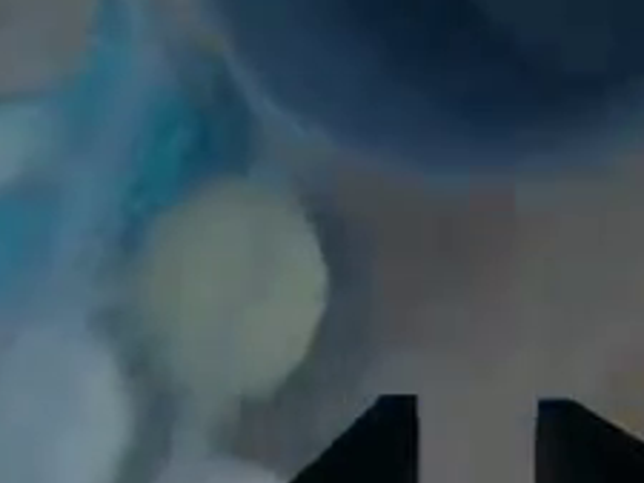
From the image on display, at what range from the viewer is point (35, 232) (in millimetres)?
261

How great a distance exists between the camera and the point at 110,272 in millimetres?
256

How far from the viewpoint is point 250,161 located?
259 mm

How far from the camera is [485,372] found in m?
0.24

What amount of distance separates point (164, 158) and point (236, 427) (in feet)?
0.24

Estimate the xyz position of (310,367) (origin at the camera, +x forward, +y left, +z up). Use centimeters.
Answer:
(25.9, 0.3, -3.5)

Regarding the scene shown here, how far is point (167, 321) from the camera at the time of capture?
0.810ft

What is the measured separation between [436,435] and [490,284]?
43mm

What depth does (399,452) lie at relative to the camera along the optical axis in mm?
90

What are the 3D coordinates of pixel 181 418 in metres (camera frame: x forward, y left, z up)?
(0.244, 0.036, -0.047)

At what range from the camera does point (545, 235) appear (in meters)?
0.24

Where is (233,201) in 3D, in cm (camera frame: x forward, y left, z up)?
(24.5, 2.3, 1.0)

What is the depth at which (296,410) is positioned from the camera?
258 millimetres

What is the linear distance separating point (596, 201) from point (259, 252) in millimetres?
89

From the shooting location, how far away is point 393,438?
0.301 feet

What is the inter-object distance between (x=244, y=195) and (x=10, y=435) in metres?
0.09
